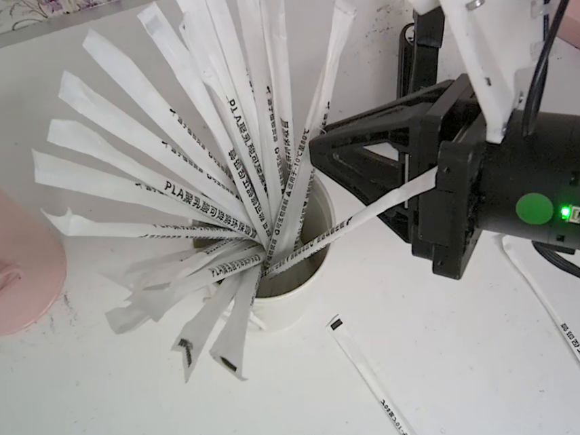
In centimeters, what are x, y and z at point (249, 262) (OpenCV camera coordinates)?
(-2.5, 2.8, 29.2)

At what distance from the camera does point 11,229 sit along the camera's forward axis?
0.305 metres

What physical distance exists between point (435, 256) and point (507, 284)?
0.235 meters

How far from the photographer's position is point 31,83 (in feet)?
1.497

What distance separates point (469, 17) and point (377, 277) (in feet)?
0.808

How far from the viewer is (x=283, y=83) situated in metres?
0.267

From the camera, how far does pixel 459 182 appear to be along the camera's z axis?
187mm

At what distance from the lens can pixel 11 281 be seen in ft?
1.031

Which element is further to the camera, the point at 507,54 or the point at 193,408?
the point at 193,408

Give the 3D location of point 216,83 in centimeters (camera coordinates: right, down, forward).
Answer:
(-3.9, -6.8, 25.7)

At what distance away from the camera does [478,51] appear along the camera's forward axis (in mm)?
188

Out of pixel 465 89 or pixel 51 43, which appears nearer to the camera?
pixel 465 89

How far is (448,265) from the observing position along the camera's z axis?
8.20 inches

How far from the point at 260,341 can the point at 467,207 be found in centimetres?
22.6

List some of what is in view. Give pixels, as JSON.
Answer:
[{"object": "cup", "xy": [294, 288]}]

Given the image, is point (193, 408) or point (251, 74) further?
point (193, 408)

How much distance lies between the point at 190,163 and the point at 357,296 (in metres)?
0.187

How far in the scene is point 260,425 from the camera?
0.349 meters
